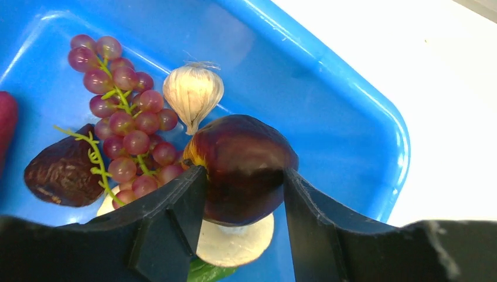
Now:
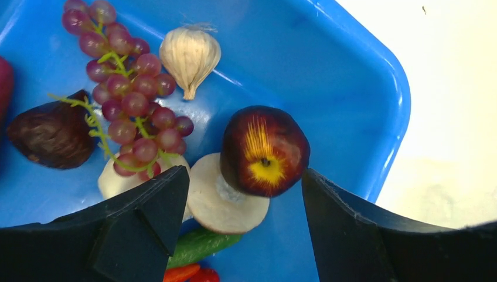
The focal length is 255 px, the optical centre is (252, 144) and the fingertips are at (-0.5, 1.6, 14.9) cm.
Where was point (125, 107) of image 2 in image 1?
[126, 144]
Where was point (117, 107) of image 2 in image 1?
[119, 144]
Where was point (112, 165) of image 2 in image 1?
[111, 203]
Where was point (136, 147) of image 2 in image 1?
[135, 186]
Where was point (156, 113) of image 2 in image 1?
[157, 149]
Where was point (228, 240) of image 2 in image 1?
[225, 271]
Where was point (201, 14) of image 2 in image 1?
[206, 53]
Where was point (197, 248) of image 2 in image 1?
[193, 279]
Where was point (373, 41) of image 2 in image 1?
[377, 95]
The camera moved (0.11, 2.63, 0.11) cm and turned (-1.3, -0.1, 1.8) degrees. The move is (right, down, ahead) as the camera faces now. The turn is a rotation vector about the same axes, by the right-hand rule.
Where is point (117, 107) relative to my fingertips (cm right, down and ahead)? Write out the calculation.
In image 1: (119, 144)
Lens distortion: small
With the camera's turn undone = (119, 144) rotated by (1.3, 0.1, -1.8) degrees = (120, 142)
Parallax in y = 142 − 107 = 35 px
Pixels from centre = 142 − 144 = -2 px
Depth = (focal length × move down − pixels from centre × move ahead) ÷ parallax = (255 × 2.63 − (-2) × 0.11) ÷ 35 = (670.65 − (-0.22)) ÷ 35 = 670.87 ÷ 35 = 19.2 cm
Right of the camera = (x − centre x) × depth ÷ focal length = (117 − 252) × 19.2 ÷ 255 = -10.2 cm
Down from the camera = (y − centre y) × depth ÷ focal length = (107 − 144) × 19.2 ÷ 255 = -2.8 cm
Offset = (right, down, depth) − fingertips = (-10.2, -2.8, 19.2) − (-0.5, 1.6, 14.9) = (-9.7, -4.4, 4.3) cm
Is that point where the fingertips would close? no
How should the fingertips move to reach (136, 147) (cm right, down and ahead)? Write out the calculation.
In image 1: (135, 186)
Lens distortion: small
With the camera's turn undone = (135, 186) rotated by (1.3, 0.1, -1.8) degrees = (137, 184)
Parallax in y = 184 − 147 = 37 px
Pixels from centre = 184 − 144 = 40 px
Depth = (focal length × move down − pixels from centre × move ahead) ÷ parallax = (255 × 2.63 − 40 × 0.11) ÷ 37 = (670.65 − 4.4) ÷ 37 = 666.25 ÷ 37 = 18.0 cm
Right of the camera = (x − centre x) × depth ÷ focal length = (136 − 252) × 18.0 ÷ 255 = -8.2 cm
Down from the camera = (y − centre y) × depth ÷ focal length = (147 − 144) × 18.0 ÷ 255 = 0.2 cm
Offset = (right, down, depth) − fingertips = (-8.2, 0.2, 18.0) − (-0.5, 1.6, 14.9) = (-7.7, -1.4, 3.1) cm
Is that point where the fingertips would close? no
